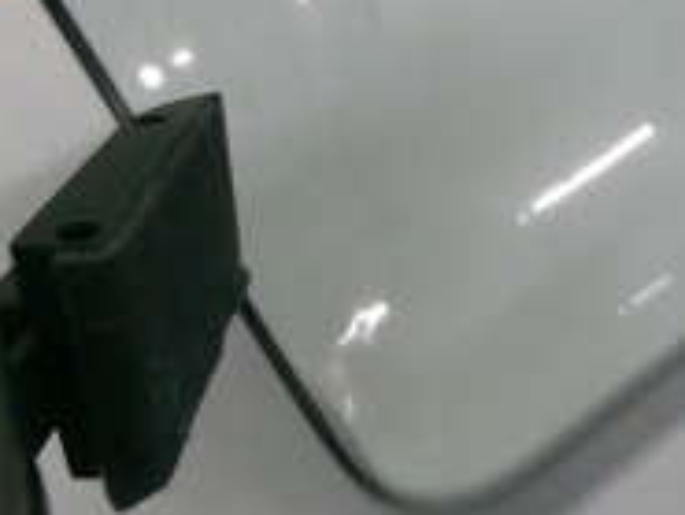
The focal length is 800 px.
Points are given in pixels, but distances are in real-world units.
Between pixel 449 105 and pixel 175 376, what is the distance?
0.103m

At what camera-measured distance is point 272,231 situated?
6.50 inches

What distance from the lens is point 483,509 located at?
20.7cm

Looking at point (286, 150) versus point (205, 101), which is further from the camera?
point (286, 150)

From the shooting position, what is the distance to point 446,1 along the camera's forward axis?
170mm

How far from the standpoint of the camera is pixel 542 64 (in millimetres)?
175

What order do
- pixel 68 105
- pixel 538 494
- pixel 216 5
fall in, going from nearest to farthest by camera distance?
1. pixel 216 5
2. pixel 538 494
3. pixel 68 105

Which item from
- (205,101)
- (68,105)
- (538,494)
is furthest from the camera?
(68,105)

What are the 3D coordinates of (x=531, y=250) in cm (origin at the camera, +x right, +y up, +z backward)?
(4.3, 0.2, -17.7)

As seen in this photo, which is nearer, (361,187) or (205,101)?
(205,101)

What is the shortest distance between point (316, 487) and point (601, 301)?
92 millimetres

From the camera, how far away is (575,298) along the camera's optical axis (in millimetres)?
180

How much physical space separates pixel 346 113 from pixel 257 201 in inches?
1.02

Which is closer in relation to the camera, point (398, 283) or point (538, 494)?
point (398, 283)

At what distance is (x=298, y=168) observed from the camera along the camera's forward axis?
16.5 cm

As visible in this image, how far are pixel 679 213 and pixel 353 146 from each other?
81mm

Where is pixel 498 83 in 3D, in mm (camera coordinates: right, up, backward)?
(35, 38, -173)

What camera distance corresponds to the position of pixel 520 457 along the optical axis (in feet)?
0.592

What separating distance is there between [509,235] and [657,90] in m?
0.051

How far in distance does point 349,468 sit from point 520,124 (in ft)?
0.273

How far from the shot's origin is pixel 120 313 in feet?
0.256

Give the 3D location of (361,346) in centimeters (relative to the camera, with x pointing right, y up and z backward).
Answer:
(0.4, -1.9, -17.1)

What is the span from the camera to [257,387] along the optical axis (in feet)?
0.779
